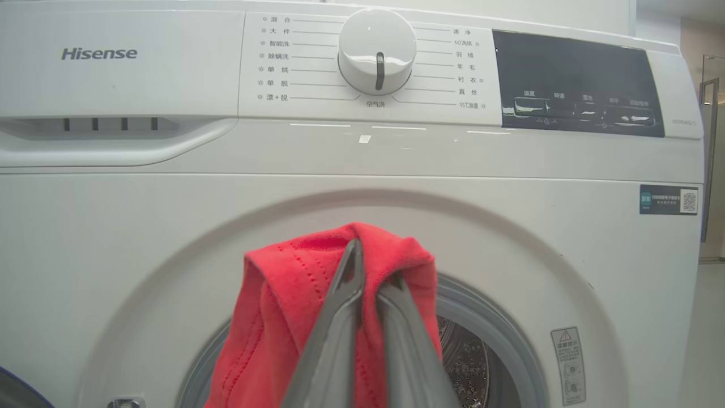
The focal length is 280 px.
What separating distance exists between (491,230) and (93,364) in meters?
0.28

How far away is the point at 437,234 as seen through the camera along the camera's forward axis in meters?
0.19

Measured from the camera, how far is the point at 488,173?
0.19 m

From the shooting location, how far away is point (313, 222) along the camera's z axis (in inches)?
7.25

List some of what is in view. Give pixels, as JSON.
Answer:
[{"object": "red cloth", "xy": [282, 305]}]

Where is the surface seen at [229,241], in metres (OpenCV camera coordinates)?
(-0.086, 0.029, 0.176)

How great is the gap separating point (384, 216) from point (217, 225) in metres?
0.11

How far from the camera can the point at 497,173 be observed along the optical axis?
0.19 metres

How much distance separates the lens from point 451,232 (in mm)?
195

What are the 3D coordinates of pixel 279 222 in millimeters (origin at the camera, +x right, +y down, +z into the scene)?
(-54, 18, 181)

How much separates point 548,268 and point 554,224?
0.117 feet

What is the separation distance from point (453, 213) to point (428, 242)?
0.03 m

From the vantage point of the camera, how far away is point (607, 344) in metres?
0.21

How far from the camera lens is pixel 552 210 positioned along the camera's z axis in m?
0.20

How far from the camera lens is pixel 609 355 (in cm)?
21.5
